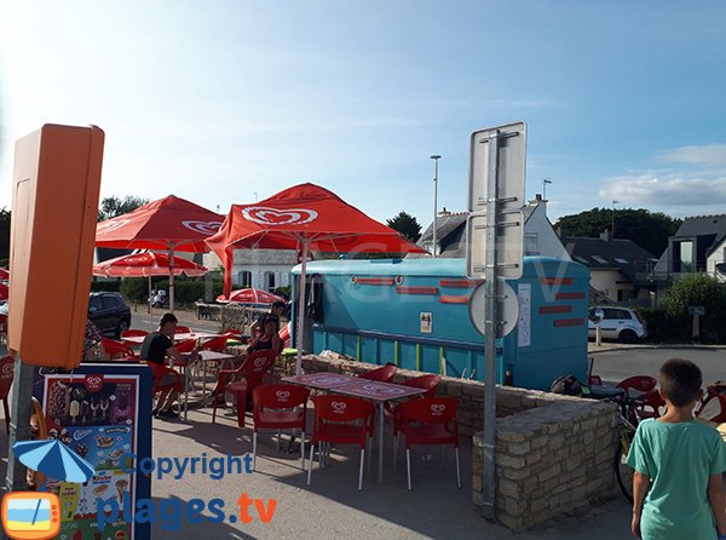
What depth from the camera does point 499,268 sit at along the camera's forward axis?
5.76 metres

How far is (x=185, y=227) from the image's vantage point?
10109 mm

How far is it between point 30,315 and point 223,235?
5745 mm

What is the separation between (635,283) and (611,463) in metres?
47.8

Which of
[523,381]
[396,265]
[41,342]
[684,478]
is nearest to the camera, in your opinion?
[41,342]

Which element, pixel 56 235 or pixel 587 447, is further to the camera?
pixel 587 447

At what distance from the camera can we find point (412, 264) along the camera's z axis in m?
11.4

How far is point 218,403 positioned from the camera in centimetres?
1015

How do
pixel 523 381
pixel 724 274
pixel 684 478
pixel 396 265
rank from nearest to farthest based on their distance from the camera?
pixel 684 478 < pixel 523 381 < pixel 396 265 < pixel 724 274

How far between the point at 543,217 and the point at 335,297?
103 ft

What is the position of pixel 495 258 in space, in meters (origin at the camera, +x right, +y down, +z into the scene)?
(1.14, -0.10, 5.75)

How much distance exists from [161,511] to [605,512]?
3983mm

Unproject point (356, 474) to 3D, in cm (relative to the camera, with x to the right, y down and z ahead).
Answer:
(-7, 213, 696)

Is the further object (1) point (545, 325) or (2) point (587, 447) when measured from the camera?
(1) point (545, 325)

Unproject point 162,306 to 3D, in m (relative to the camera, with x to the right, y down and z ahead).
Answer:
(-12.05, 2.22, 40.09)

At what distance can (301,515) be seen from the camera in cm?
573

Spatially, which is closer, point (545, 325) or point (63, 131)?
point (63, 131)

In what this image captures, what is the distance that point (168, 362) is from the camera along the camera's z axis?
10.2 meters

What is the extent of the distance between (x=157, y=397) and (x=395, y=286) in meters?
4.29

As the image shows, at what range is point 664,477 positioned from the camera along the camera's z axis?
3.43 meters

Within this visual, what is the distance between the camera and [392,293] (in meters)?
11.6

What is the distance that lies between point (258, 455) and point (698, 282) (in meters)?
26.7

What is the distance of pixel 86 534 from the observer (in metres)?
4.34
